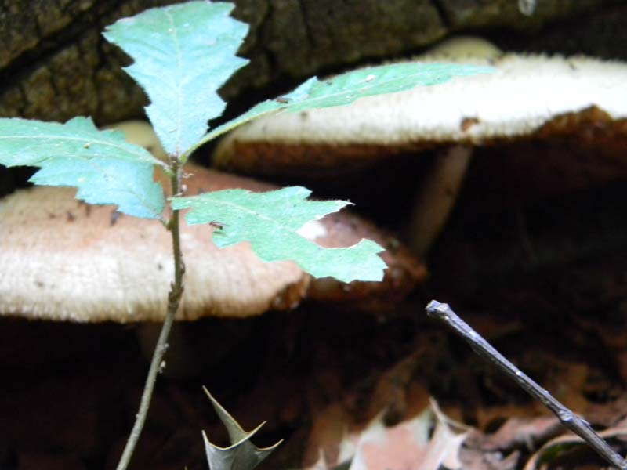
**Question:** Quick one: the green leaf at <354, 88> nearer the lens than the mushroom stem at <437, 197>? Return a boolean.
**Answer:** True

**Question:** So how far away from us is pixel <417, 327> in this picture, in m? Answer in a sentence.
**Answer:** Pixel <417, 327> is at a depth of 0.265 m.

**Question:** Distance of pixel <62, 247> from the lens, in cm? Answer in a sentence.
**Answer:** The range from the camera to pixel <62, 247> is 20.6 cm.

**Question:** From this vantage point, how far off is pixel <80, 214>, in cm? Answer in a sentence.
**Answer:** The distance from the camera to pixel <80, 214> is 21.6 cm.

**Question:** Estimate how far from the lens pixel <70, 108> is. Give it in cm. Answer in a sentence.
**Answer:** The distance from the camera to pixel <70, 108> is 23.7 cm.

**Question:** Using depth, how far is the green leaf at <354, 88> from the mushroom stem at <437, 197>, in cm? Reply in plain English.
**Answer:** Straight-line distance, the green leaf at <354, 88> to the mushroom stem at <437, 197>: 8.7 cm.

